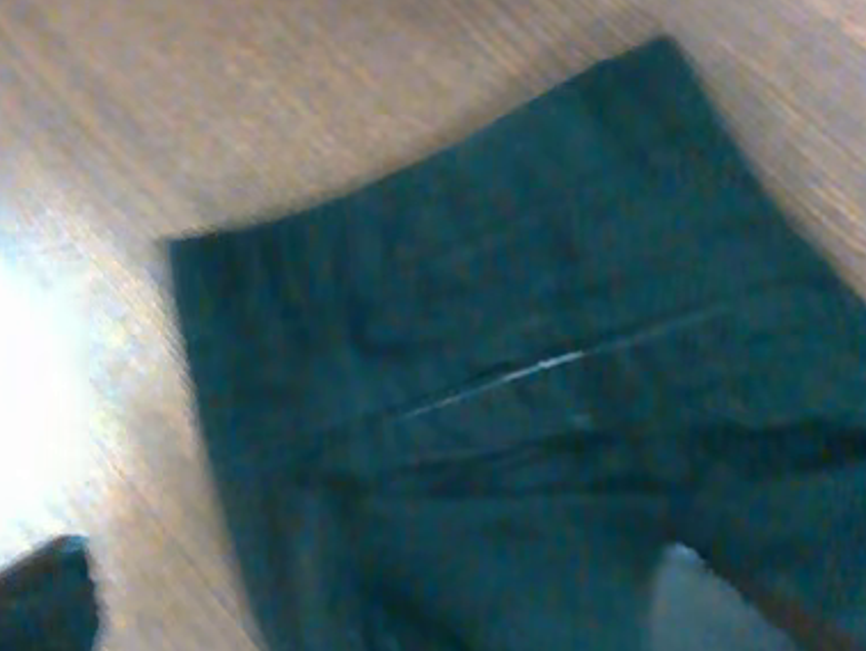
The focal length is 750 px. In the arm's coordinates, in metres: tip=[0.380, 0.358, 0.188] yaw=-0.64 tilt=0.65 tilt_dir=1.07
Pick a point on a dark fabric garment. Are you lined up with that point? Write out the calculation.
Dark fabric garment: pixel (544, 367)
Going straight down, the gripper lands at: (433, 505)
Offset right in the image: about 0.044 m
Offset up in the image: about 0.054 m
Image right, in the arm's axes = (cos(yaw), sin(yaw)) = (cos(-0.64), sin(-0.64)) = (0.802, -0.597)
Image up, in the arm's axes = (-sin(yaw), cos(yaw)) = (0.597, 0.802)
Move = offset right * image right + offset up * image up = 0.044 * (0.802, -0.597) + 0.054 * (0.597, 0.802) = (0.068, 0.017) m
New position = tip + move = (0.380, 0.358) + (0.068, 0.017) = (0.448, 0.375) m
Length of the move = sqrt(0.068^2 + 0.017^2) = 0.070 m
Lined up (within 0.02 m)? 0.070 >= 0.02, so no
